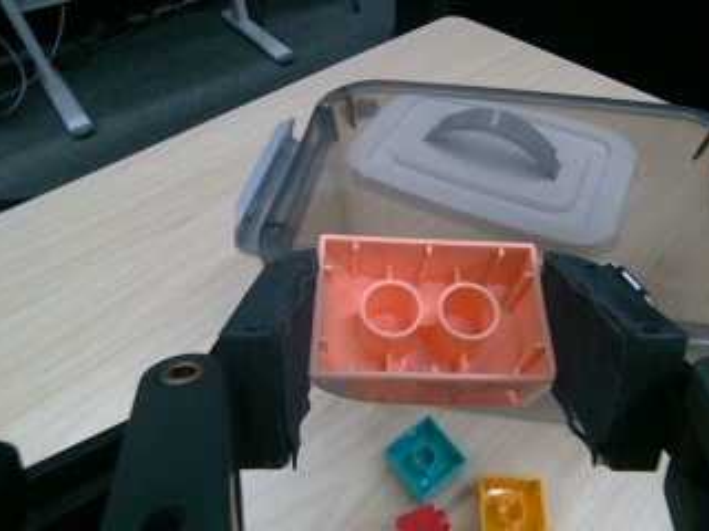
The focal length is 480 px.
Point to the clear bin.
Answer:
[541, 209]

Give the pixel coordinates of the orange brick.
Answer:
[428, 321]

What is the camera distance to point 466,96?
0.281 meters

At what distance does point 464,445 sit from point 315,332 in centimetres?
21.6

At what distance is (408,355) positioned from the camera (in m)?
0.100

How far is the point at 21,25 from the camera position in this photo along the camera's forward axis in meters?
1.612

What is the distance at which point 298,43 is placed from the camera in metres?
1.960

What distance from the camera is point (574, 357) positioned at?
8.5cm

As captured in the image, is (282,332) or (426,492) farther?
(426,492)

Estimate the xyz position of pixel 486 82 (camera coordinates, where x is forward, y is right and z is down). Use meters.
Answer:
(0.529, 0.148, -0.205)

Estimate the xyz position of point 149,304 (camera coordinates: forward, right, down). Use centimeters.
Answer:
(35.6, -14.6, 2.8)

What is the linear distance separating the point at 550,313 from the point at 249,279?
0.293 metres

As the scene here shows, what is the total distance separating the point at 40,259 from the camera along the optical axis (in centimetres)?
38.9

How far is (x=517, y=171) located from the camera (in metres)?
0.412

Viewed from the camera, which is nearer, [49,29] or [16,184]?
[16,184]

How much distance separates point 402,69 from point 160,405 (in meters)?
0.552

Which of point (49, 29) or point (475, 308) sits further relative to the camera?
point (49, 29)

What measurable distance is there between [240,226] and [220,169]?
242mm

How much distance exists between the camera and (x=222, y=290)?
1.179 ft
